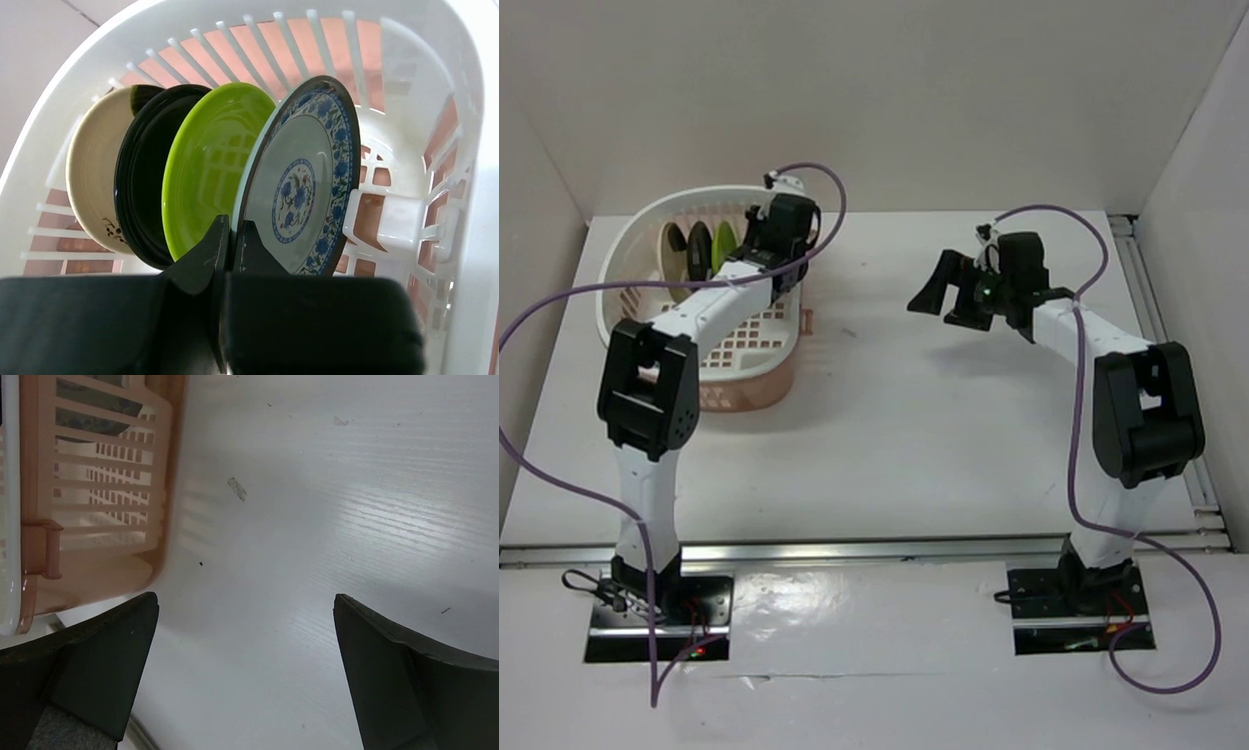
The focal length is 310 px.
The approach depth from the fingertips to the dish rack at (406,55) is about 7.7 cm.
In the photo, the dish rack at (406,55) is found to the right of the gripper.
